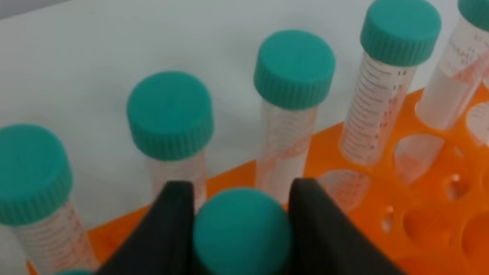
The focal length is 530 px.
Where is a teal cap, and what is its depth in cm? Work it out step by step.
Location: (18, 168)
Endpoints: (3, 128), (34, 221)
Size in pixels = √((34 - 3)² + (221 - 128)²) = 98 px
Actual size ≈ 2.2 cm
Depth = focal length × actual size / size in pixels = 530 × 2.2 / 98 = 11.9 cm
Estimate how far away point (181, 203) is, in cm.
10.6
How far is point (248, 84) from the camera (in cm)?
29.1
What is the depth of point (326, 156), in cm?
20.5
